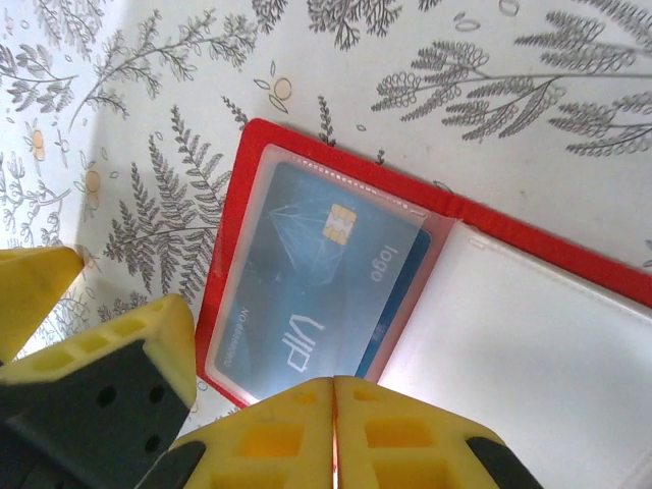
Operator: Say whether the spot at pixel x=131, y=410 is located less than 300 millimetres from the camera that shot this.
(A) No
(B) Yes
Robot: (B)
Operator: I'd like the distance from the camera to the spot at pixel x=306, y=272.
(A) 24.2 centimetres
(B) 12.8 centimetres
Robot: (B)
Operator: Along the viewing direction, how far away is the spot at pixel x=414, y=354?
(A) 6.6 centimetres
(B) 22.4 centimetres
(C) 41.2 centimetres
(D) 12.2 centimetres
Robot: (D)
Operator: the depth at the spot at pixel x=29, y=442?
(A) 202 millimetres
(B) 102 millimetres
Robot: (B)
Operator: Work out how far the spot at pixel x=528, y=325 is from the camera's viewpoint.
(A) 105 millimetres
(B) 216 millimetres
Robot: (A)
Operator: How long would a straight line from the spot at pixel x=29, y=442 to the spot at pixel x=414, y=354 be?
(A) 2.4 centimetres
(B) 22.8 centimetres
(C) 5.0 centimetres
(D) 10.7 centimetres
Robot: (D)
